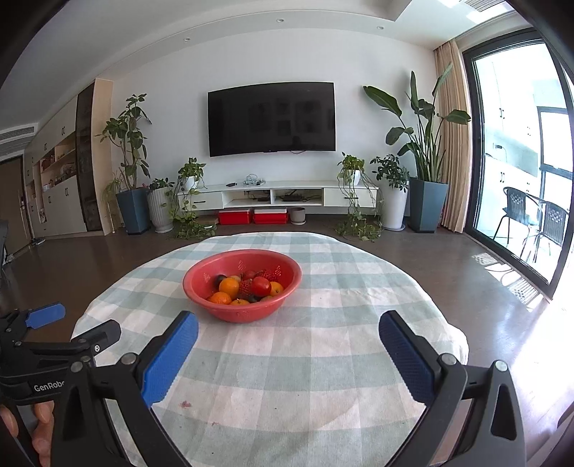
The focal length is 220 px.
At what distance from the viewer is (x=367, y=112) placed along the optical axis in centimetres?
188.7

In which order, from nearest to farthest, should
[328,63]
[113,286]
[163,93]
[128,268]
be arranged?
[113,286] → [128,268] → [328,63] → [163,93]

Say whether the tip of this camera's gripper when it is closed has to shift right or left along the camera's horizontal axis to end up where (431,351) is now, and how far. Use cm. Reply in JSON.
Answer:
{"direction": "right", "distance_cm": 5.5}

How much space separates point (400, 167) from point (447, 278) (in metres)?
1.381

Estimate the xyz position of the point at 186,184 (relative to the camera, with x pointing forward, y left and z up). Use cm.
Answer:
(208.7, 107.8, 68.5)

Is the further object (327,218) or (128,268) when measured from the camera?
(327,218)

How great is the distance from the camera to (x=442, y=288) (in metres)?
1.150

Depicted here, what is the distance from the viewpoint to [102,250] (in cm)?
184.1

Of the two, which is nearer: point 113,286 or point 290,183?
point 113,286

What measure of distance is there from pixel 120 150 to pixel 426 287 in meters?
3.719

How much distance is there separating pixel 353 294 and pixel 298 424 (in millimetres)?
256

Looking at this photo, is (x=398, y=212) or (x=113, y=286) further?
(x=398, y=212)

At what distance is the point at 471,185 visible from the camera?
179.6 centimetres

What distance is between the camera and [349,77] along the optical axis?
1.736 metres

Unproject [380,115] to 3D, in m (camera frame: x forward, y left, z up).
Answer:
(1.881, -0.989, 1.423)

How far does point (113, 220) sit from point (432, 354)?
3.448 meters

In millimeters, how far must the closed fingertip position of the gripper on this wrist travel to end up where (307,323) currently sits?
205

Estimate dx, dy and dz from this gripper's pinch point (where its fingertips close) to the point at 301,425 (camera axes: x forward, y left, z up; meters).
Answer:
(0.042, -0.013, -0.142)

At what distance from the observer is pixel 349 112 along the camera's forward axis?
1.909 meters

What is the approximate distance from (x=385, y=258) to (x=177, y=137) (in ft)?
8.236

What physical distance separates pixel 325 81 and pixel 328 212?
151.3 cm

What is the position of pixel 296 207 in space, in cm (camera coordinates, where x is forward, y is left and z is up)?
(224.2, -9.4, 42.9)

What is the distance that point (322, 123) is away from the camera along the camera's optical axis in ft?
6.421

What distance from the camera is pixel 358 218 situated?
1.968 meters

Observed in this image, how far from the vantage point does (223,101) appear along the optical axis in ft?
6.200

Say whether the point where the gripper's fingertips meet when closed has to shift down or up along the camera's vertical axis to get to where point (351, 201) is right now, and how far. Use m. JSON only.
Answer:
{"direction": "up", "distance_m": 0.484}

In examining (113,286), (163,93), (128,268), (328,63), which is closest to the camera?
(113,286)
